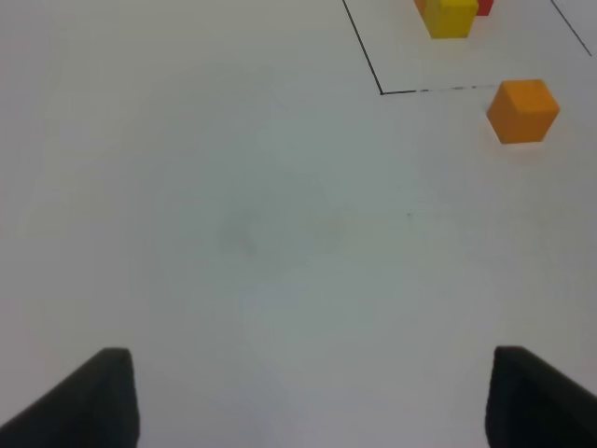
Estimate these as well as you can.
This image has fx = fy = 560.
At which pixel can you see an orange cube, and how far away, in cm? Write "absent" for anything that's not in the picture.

(523, 110), 48.3 centimeters

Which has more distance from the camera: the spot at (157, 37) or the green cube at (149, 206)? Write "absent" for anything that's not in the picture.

absent

